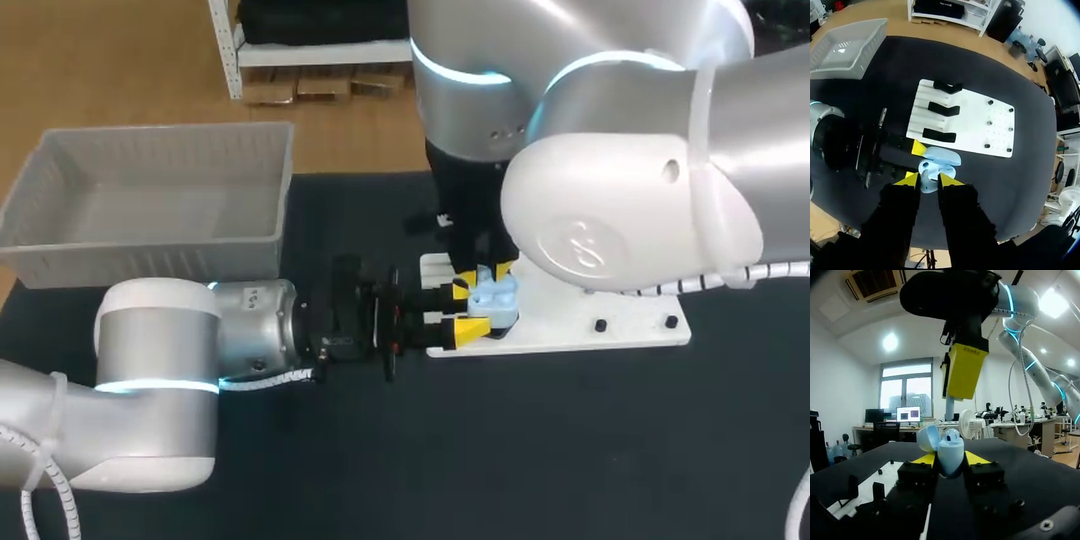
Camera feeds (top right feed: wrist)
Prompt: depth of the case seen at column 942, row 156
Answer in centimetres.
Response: 14.4 cm.

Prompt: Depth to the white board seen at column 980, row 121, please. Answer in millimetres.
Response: 300 mm.

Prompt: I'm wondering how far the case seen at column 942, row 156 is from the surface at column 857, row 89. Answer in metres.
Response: 0.300 m.

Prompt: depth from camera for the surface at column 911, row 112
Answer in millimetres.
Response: 266 mm.

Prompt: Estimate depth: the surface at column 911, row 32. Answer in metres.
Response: 1.109 m.

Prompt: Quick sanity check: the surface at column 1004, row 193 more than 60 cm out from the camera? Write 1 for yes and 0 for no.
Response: 0

